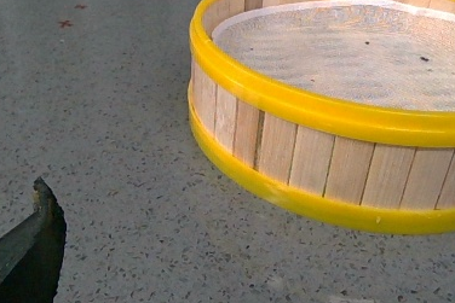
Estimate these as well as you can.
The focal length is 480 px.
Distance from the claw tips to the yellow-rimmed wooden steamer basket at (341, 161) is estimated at 12.5 cm.
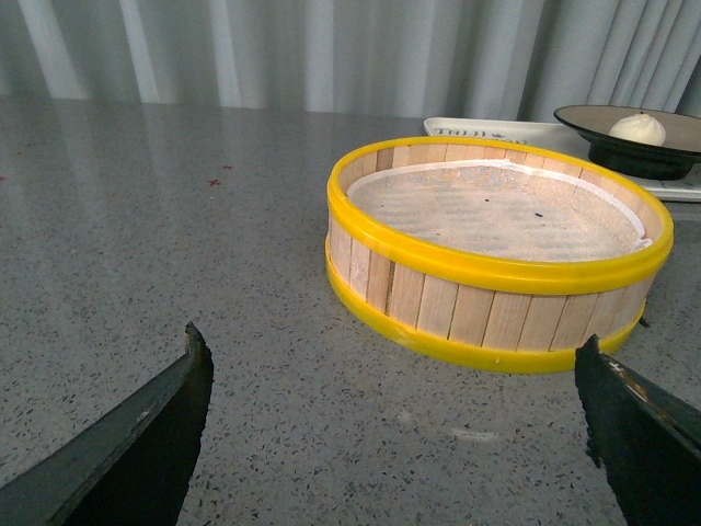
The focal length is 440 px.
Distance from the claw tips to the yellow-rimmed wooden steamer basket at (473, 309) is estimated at 12.7 cm.
